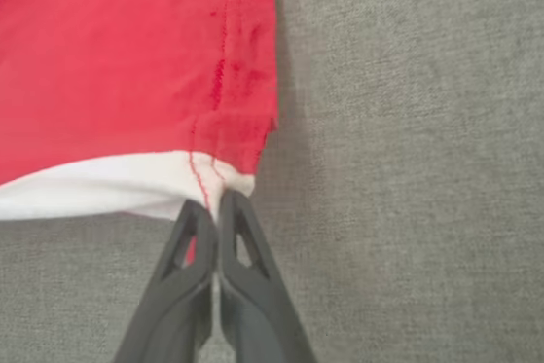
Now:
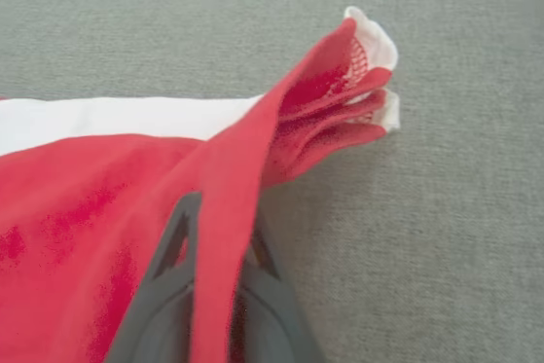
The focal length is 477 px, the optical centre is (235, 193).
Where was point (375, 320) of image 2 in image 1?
out of view
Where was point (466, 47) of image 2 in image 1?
out of view
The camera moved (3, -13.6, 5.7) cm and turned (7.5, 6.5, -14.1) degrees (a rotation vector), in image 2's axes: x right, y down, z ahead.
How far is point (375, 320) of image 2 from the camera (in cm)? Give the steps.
Match in image 1: out of view, so can't triangulate
Depth ≈ 15.3 cm
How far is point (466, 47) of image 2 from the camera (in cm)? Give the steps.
Match in image 1: out of view, so can't triangulate
Depth ≈ 21.5 cm
